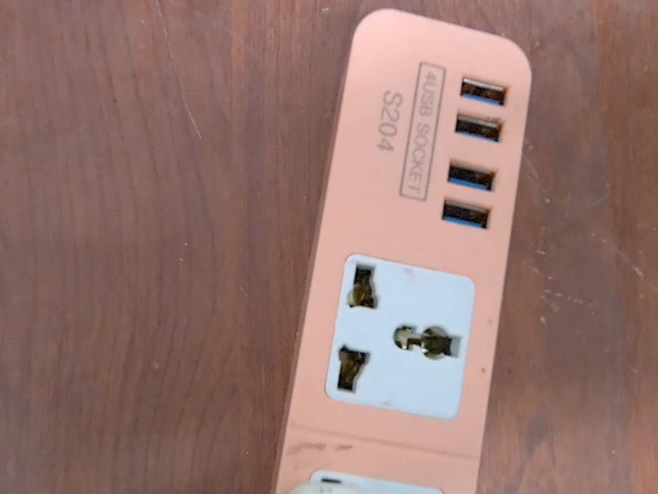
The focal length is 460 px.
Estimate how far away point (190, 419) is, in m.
0.14
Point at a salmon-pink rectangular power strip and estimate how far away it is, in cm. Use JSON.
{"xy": [410, 256], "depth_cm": 11.0}
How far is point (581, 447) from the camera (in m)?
0.15
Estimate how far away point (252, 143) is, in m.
0.15
